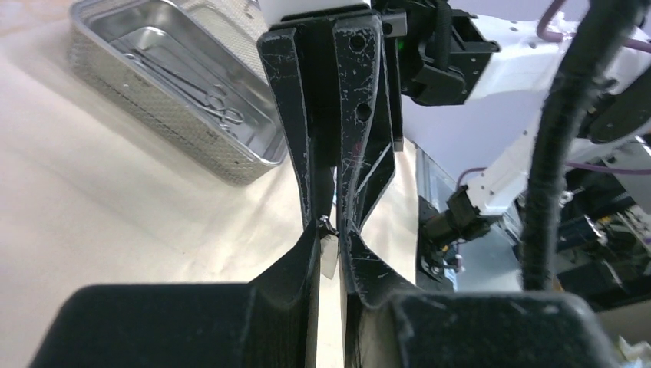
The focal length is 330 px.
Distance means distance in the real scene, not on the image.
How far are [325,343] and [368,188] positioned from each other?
0.252 m

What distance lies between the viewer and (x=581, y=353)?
0.096ft

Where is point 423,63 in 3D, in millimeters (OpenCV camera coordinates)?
(71, -93, 253)

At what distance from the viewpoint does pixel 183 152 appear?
0.388 metres

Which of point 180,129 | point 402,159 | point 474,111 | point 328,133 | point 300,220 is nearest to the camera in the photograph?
point 328,133

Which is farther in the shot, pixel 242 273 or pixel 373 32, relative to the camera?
pixel 242 273

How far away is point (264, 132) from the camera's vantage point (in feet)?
1.636

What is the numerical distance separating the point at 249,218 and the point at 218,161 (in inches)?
3.01

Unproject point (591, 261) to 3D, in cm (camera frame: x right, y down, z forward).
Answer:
(238.7, 71.4, 300.3)

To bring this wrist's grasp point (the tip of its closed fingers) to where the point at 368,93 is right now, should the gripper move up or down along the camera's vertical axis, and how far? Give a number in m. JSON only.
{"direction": "up", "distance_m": 0.065}

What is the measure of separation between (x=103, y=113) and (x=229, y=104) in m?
0.167

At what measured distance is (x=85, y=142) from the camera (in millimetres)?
317

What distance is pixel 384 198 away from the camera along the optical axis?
63.6cm

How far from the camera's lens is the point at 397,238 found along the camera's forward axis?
1.945 ft

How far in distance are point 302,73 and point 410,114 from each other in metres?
0.739

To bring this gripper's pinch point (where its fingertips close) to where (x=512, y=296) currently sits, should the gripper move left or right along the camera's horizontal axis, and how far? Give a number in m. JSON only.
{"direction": "right", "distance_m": 0.018}

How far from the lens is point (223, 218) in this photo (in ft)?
1.233

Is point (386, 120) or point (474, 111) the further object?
point (474, 111)

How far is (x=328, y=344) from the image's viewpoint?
0.382 m

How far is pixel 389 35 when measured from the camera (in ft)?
0.567

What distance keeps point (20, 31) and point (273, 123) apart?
299 mm

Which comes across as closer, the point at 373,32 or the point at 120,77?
the point at 373,32

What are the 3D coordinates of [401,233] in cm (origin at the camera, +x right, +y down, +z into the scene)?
(13.0, 9.1, 61.1)

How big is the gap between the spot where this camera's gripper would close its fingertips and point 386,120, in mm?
81

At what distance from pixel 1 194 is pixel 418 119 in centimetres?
80.7

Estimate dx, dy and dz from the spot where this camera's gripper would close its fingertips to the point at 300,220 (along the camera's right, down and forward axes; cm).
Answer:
(-4.2, 3.1, 30.7)

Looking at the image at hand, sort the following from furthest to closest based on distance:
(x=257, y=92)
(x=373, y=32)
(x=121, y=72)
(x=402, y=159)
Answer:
1. (x=402, y=159)
2. (x=257, y=92)
3. (x=121, y=72)
4. (x=373, y=32)
